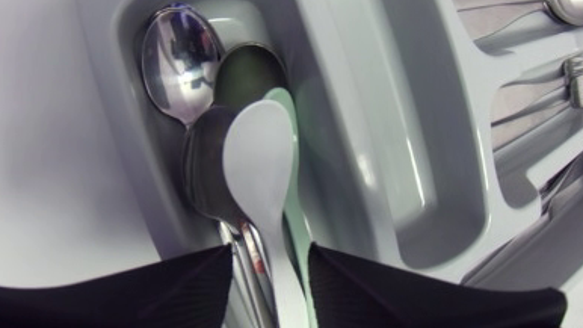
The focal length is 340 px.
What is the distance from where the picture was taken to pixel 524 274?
0.160 meters

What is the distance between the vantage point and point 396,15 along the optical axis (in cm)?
12.5

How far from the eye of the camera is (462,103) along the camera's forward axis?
4.52 inches

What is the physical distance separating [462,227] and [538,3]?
17.7 centimetres

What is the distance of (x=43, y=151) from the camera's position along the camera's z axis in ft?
0.374

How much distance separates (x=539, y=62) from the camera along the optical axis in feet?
0.498

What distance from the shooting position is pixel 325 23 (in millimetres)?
99

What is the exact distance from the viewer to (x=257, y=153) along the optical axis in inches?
4.05

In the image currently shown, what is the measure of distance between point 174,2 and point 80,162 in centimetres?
7.2

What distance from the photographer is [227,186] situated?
0.330 feet

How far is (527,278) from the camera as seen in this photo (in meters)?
0.157

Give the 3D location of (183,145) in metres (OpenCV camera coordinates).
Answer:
(-0.037, -0.006, 0.115)

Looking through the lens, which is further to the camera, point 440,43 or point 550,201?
point 550,201

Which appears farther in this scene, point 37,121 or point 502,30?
point 502,30

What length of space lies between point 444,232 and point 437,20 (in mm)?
85

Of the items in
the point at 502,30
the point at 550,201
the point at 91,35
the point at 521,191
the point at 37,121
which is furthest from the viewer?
the point at 550,201

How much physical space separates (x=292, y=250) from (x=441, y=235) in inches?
2.50

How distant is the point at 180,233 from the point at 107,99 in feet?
0.158

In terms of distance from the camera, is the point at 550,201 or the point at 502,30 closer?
the point at 502,30

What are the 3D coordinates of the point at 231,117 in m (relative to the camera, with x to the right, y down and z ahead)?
(-0.018, -0.014, 0.101)

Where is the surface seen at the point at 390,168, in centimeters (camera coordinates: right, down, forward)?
(4.3, 0.2, 14.4)

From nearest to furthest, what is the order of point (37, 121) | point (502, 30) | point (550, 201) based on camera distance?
1. point (37, 121)
2. point (502, 30)
3. point (550, 201)

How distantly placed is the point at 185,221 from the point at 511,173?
0.518ft
